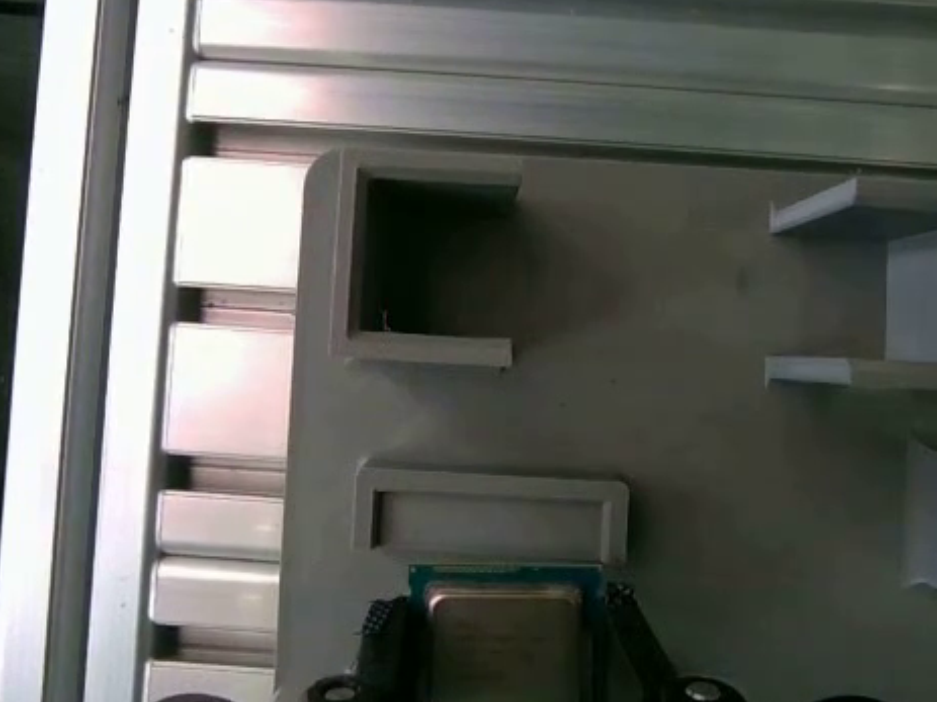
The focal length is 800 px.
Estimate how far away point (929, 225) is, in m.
0.160
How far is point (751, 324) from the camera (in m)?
0.183
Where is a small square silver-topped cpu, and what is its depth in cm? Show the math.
Position in the image: (504, 686)
Opposite edges: (430, 668), (581, 668)
Size in the image = 581 - 430 = 151 px
Actual size: about 2.8 cm
Depth = focal length * actual size / size in the image = 800 * 2.8 / 151 = 14.8 cm
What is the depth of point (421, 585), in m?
0.148
